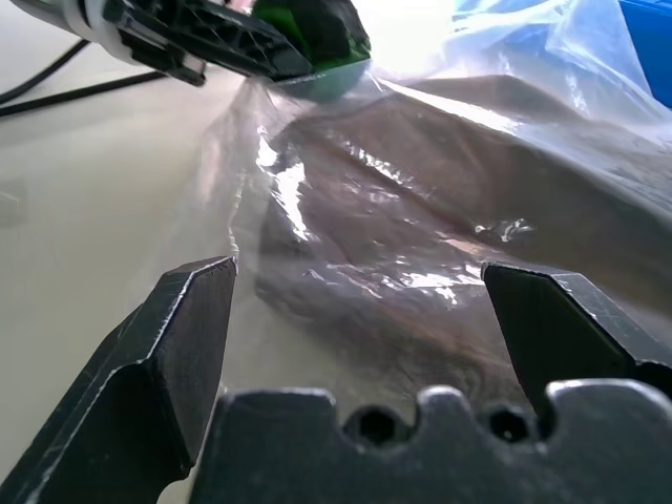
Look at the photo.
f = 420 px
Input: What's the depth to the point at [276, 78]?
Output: Approx. 19.1 cm.
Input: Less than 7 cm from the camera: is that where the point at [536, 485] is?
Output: Yes.
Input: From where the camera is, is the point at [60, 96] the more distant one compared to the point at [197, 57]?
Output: Yes.
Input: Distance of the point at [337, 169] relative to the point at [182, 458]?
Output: Approx. 13.1 cm.
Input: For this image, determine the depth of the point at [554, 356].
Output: Approx. 7.5 cm.
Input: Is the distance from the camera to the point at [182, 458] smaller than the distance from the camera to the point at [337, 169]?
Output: Yes.
